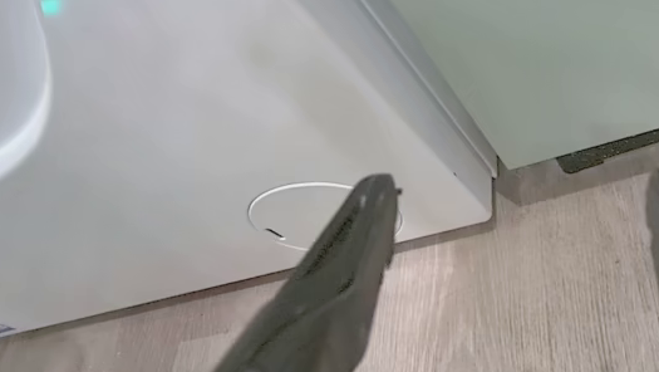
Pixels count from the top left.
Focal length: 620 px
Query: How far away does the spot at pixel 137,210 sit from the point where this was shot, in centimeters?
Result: It's about 49 centimeters away.
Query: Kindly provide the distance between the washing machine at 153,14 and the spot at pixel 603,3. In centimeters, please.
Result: I get 22 centimeters.
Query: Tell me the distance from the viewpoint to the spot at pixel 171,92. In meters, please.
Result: That's 0.37 meters.
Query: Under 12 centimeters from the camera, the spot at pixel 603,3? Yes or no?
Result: no
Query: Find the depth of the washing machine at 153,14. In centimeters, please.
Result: 31 centimeters, roughly.
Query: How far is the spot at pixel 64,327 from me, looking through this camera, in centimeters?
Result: Maybe 75 centimeters.
